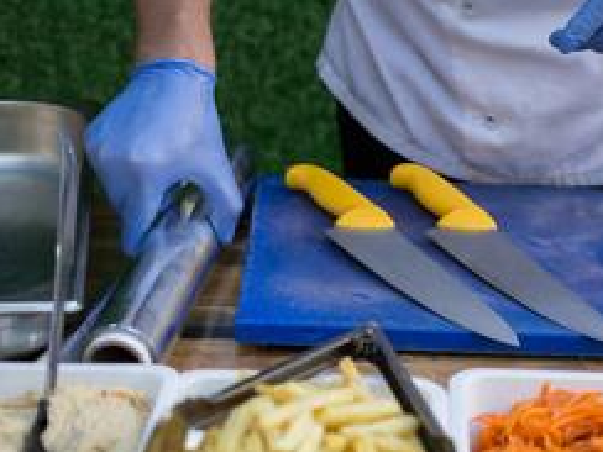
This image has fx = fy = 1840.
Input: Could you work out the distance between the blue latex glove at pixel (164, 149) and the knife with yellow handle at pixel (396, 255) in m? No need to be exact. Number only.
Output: 0.2
